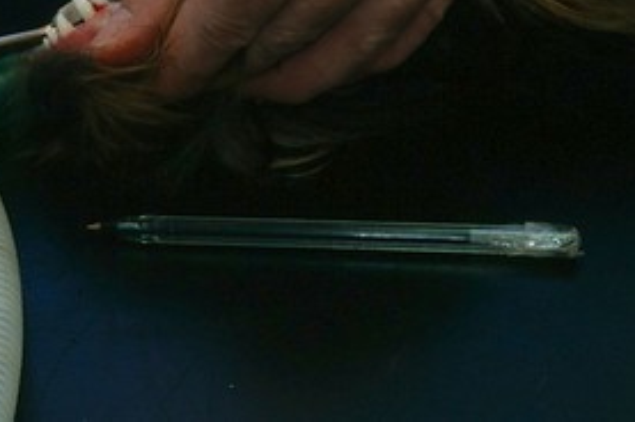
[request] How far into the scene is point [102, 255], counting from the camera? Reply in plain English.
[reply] The camera is 62.2 cm from point [102, 255].
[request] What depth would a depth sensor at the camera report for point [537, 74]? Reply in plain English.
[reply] It's roughly 67.1 cm from the lens.
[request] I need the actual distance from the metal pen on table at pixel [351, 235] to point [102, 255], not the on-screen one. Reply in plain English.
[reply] Estimated: 7.1 cm.
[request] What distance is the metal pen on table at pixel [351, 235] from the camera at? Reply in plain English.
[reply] That's 62.2 cm.
